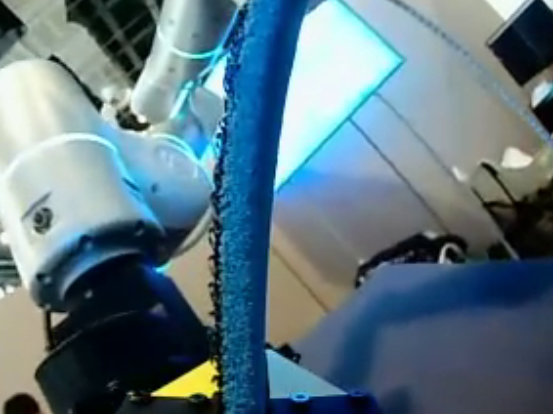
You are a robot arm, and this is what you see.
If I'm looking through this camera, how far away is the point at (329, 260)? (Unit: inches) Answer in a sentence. In camera coordinates, the point at (329, 260) has a depth of 88.2 in.
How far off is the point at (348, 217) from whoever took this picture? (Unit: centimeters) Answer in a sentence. The depth of the point at (348, 217) is 221.0 cm.
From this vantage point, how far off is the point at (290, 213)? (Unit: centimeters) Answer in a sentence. From where the picture was taken, the point at (290, 213) is about 227.3 cm away.
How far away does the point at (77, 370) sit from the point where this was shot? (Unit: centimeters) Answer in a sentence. The distance from the camera to the point at (77, 370) is 14.7 cm.
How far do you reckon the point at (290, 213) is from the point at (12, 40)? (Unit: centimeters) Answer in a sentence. Between the point at (290, 213) and the point at (12, 40), the distance is 398.7 cm.
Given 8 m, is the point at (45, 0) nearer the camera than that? Yes
